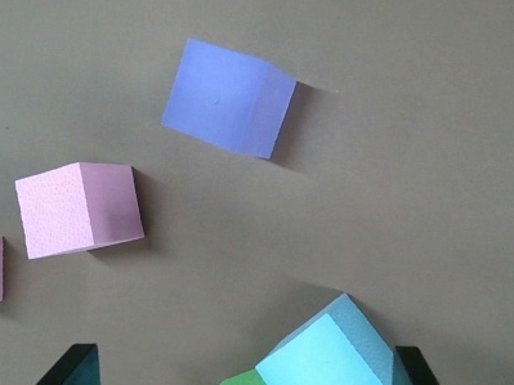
If the light blue foam cube at x=228, y=102 were picked up and set down at the hot pink block at x=80, y=206, it would have traveled across the image to the left.
The answer for where the light blue block at x=329, y=372 is vertically in the image relative to the light blue foam cube at x=228, y=102 is down.
direction to move the light blue block at x=329, y=372 to reach the light blue foam cube at x=228, y=102, left or right: left
Along the image's vertical axis, the light blue block at x=329, y=372 is displaced from the hot pink block at x=80, y=206 in this direction: down.
